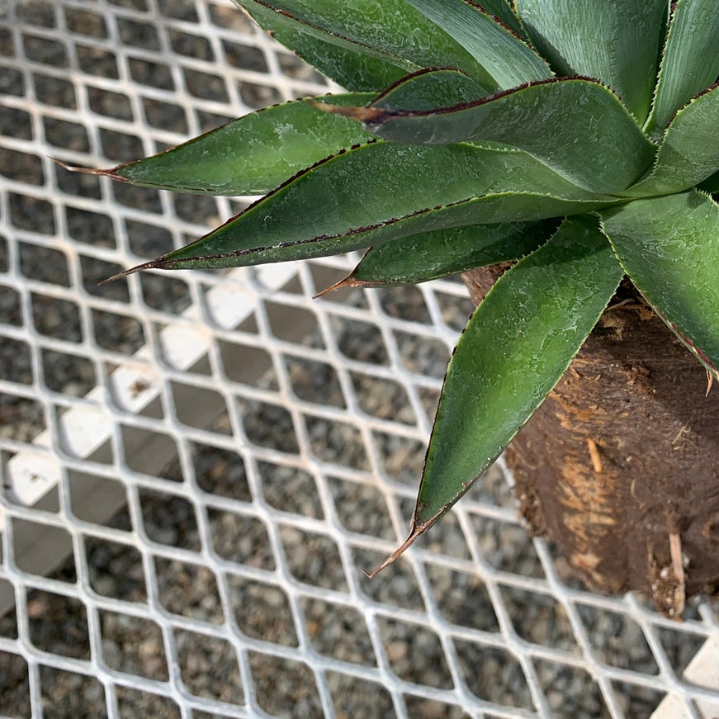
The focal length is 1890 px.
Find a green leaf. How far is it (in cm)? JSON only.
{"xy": [384, 203], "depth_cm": 62.3}
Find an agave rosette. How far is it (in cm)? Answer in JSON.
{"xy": [593, 19], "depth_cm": 62.0}
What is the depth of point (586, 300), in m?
0.65
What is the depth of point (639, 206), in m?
0.66
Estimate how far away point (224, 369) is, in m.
0.93
